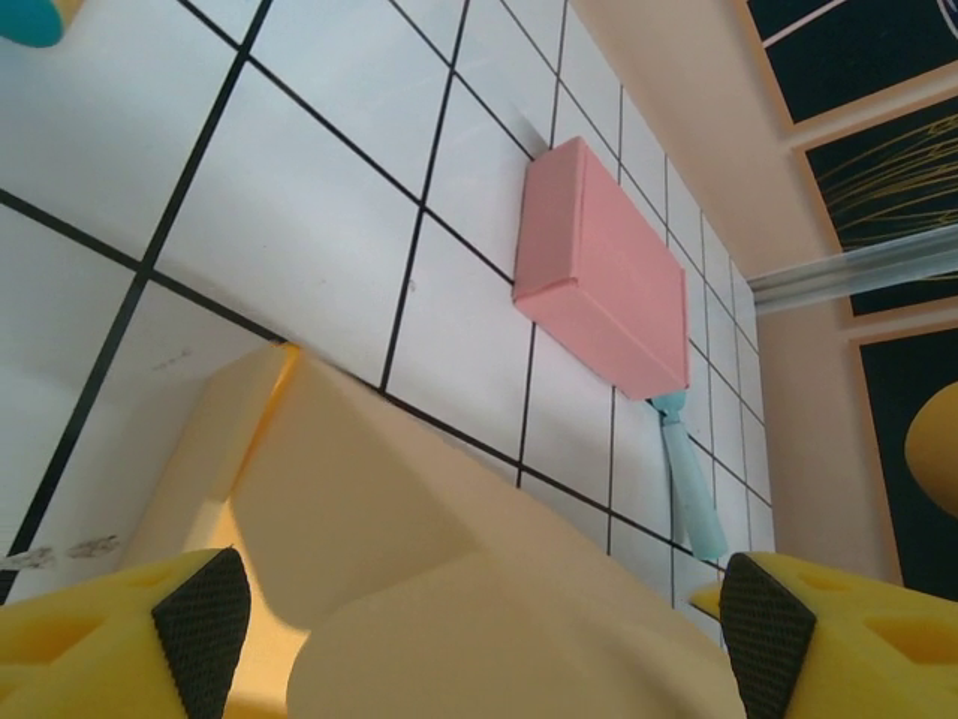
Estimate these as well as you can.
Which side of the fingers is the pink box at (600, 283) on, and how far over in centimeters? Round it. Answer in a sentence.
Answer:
Measured sideways from the fingers, the position of the pink box is 7 centimetres to the right.
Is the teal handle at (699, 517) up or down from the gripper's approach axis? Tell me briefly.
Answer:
Move the gripper down.
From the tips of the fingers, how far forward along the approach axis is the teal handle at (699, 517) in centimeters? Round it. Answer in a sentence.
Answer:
The forward distance from the fingertips along the approach axis to the teal handle at (699, 517) is 27 centimetres.
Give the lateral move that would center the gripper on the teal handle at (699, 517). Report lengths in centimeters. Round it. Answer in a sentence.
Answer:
Seen from the wrist camera, the teal handle at (699, 517) is offset from the fingertips by 16 centimetres to the right.
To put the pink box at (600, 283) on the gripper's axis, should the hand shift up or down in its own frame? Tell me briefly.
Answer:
Move the gripper down.
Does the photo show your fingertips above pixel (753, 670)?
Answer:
Yes.
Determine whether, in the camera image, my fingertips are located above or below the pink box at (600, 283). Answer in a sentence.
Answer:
The fingertips appear below the pink box at (600, 283) in the camera image.
